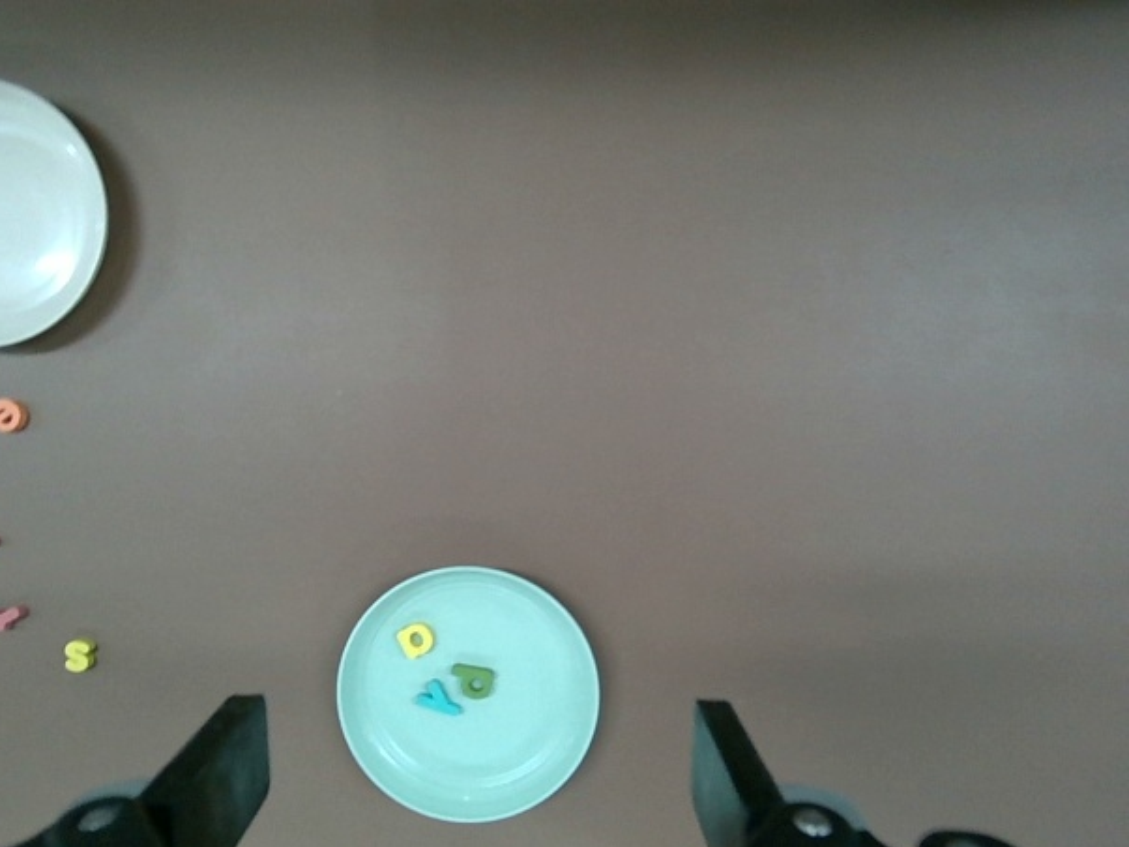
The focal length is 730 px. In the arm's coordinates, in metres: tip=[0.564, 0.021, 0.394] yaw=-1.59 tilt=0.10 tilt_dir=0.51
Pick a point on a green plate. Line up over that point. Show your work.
Green plate: at (513, 752)
Where the gripper would land: (543, 516)
Offset right in the image ≈ -0.024 m
Offset up in the image ≈ -0.184 m
Image right, in the arm's axes = (cos(yaw), sin(yaw)) = (cos(-1.59), sin(-1.59)) = (-0.019, -1.000)
Image up, in the arm's axes = (-sin(yaw), cos(yaw)) = (1.000, -0.019)
Move = offset right × image right + offset up × image up = -0.024 × (-0.019, -1.000) + (-0.184) × (1.000, -0.019) = (-0.184, 0.027) m
Goal = tip + move = (0.564, 0.021) + (-0.184, 0.027) = (0.380, 0.048) m
Length of the move = √((-0.184)² + 0.027²) = 0.186 m
Lined up to begin with (within 0.02 m)? 0.186 ≥ 0.02, so no
